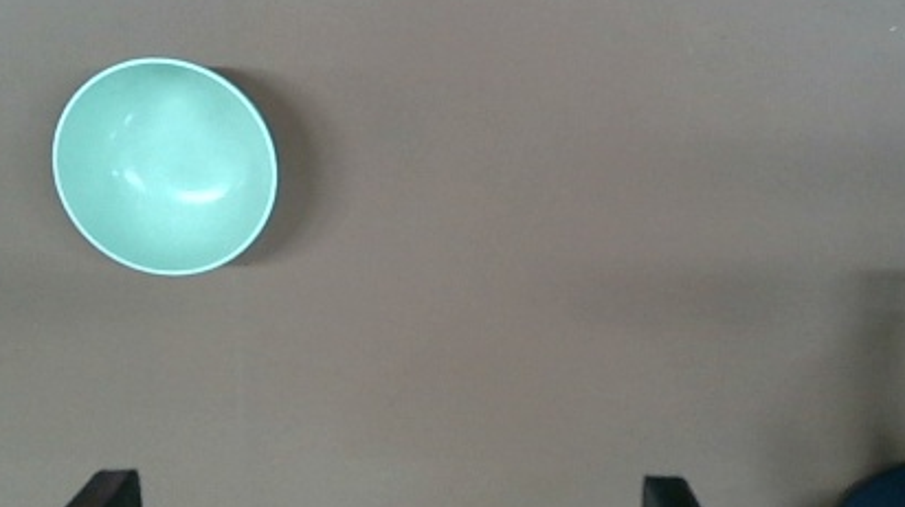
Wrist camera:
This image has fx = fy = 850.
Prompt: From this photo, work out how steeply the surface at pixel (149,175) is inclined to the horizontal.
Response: 4°

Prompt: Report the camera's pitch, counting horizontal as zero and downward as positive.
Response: 70°

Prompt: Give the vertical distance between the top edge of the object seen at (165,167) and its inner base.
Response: 2.5 cm

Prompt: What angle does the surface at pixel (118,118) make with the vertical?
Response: 62°

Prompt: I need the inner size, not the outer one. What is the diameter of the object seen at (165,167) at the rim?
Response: 11.7 cm

